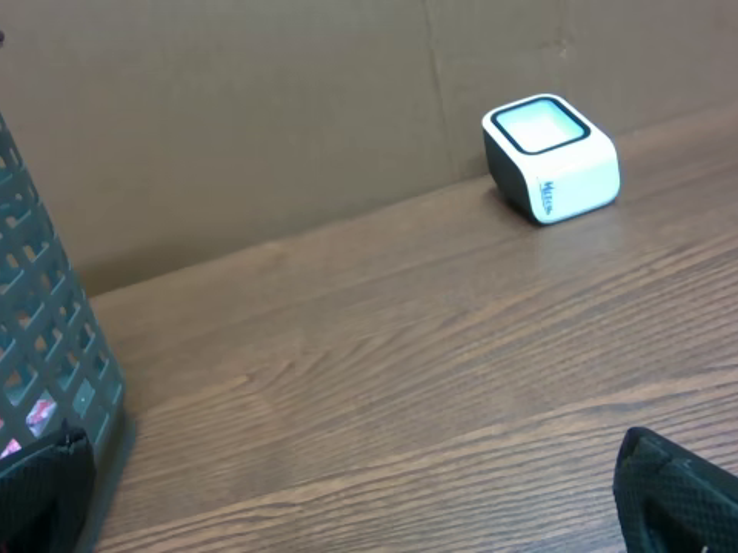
camera depth of the spot at 354,177 = 24 inches
the spot at 611,220/the spot at 417,475 farther from lens = the spot at 611,220
the spot at 109,108 depth estimate = 22 inches
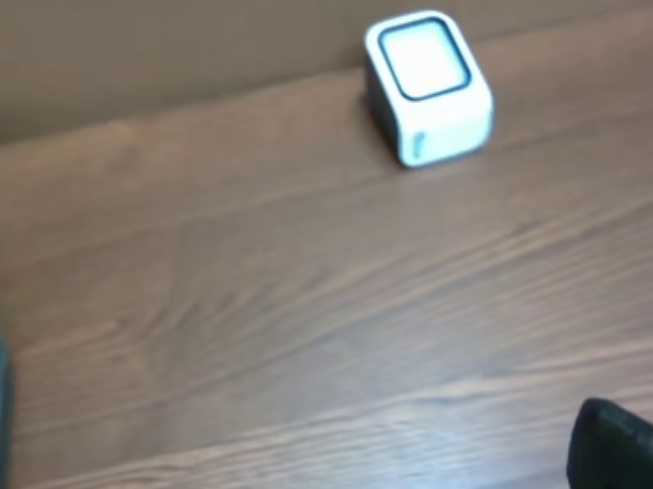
camera depth of the spot at 22,466 = 16 inches
the spot at 71,247/the spot at 371,124 farther from lens = the spot at 371,124
the spot at 470,412 depth estimate = 17 inches
